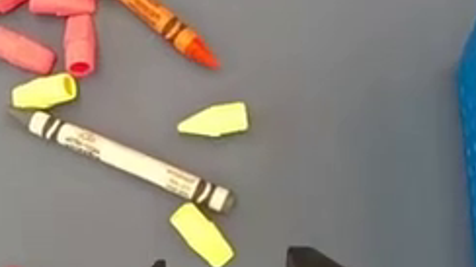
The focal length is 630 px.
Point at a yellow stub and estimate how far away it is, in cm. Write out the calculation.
Location: (199, 232)
Opposite edges: (177, 210), (227, 260)
Span in pixels = sqrt((227 - 177)^2 + (260 - 210)^2) = 71 px
Actual span ≈ 2.5 cm
Distance = focal length * actual span / span in pixels = 630 * 2.5 / 71 = 22.2 cm
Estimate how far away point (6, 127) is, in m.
0.24
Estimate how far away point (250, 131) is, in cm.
23.1
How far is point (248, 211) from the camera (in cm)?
22.8
